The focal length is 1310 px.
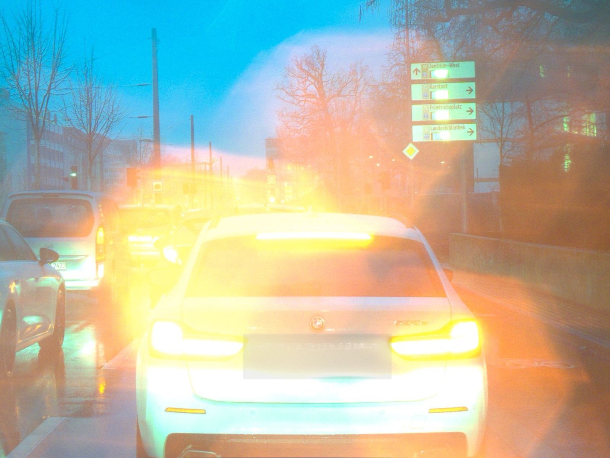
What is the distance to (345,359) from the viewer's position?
20.2ft

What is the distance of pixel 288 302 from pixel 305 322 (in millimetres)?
128

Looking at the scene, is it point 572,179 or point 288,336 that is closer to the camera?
point 288,336

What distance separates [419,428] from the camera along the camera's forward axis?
20.0ft

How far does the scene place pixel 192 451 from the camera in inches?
239

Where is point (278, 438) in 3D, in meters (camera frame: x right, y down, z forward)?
(-0.12, 0.97, 6.08)

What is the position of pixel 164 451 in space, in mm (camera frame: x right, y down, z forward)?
(-657, 1032, 6109)

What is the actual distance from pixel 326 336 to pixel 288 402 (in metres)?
0.35

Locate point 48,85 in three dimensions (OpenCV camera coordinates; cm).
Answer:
(-674, -376, 3430)

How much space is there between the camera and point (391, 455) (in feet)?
20.0

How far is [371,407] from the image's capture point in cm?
612

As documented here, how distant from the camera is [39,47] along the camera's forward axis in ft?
112

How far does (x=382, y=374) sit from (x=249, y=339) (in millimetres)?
647

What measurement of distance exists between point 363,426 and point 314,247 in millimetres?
866

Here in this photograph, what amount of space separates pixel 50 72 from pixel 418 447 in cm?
2966

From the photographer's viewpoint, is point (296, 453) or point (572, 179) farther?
point (572, 179)

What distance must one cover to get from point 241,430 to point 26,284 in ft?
20.7

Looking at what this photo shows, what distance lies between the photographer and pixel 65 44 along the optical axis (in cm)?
3414

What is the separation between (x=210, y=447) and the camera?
239 inches

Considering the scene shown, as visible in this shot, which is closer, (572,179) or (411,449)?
(411,449)

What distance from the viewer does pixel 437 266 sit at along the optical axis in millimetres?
6177
